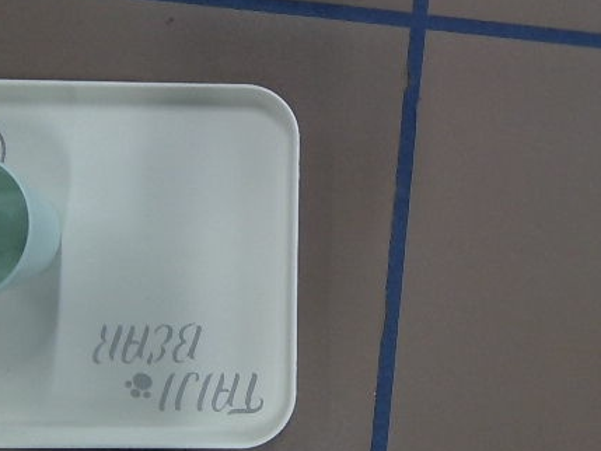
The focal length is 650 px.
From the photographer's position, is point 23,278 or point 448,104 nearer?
point 23,278

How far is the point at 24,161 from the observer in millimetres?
398

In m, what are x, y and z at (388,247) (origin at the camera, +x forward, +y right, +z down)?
(0.413, 0.056, 0.014)

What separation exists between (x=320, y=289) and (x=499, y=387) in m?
0.130

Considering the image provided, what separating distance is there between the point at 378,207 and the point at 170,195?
0.433 ft

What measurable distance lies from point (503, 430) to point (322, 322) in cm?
13.3

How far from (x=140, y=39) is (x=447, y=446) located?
321 millimetres

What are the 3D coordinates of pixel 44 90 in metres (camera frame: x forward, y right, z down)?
(0.399, -0.160, -0.084)

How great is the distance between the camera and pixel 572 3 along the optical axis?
432 mm

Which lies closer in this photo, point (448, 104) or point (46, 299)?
point (46, 299)

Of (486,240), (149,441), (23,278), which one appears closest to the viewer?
(23,278)

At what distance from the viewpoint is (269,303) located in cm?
40.3

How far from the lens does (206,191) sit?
404 millimetres

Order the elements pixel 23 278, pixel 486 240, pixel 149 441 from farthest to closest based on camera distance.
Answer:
pixel 486 240, pixel 149 441, pixel 23 278

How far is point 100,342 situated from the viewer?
0.395 meters

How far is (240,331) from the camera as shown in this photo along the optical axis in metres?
0.401

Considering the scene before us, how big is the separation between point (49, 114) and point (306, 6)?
17.6 centimetres

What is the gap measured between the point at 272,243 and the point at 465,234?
0.124 m

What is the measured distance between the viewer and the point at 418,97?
0.420 m

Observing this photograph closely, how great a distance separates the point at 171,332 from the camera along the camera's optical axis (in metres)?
0.399

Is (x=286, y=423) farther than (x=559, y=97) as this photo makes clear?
No

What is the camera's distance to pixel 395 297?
1.350 ft

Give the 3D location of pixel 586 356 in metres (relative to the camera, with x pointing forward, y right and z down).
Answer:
(0.419, 0.182, 0.084)
